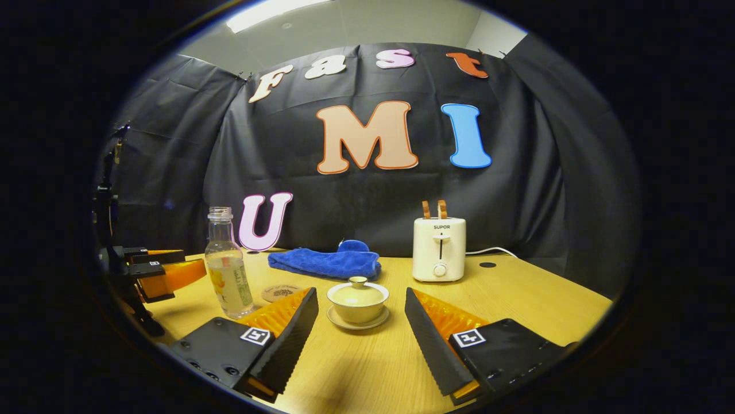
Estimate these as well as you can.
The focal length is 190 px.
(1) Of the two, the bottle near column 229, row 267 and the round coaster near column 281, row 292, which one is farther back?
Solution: The round coaster.
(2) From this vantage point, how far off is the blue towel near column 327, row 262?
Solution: 517 mm from the camera.
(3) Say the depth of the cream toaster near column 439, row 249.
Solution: Close to 400 mm.
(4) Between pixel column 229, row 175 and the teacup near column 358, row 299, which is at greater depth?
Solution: It would be pixel column 229, row 175.
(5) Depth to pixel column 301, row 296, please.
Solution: 124 mm, roughly.
